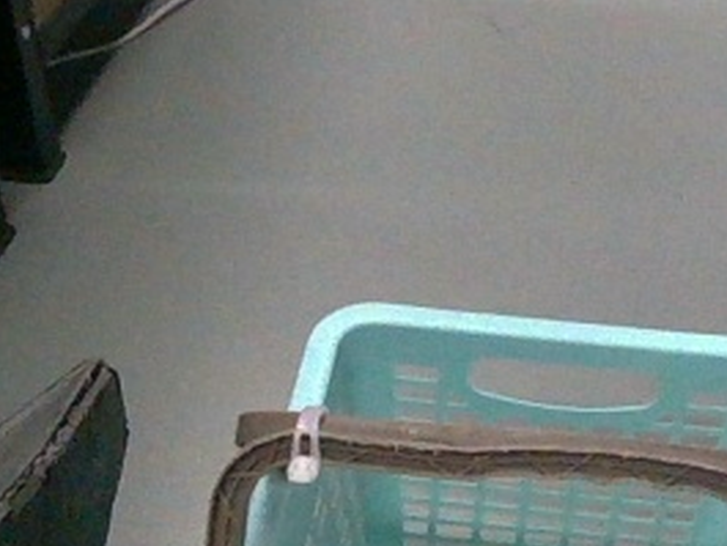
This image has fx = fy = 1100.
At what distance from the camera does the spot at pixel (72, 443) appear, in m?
~0.091 m

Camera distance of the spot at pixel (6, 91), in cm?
~105.5 cm

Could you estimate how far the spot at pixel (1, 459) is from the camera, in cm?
~8.5 cm

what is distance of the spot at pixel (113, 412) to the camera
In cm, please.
~10.3 cm

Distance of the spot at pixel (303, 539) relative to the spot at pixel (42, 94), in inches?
~26.6 in

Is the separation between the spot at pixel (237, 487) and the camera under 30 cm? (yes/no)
no

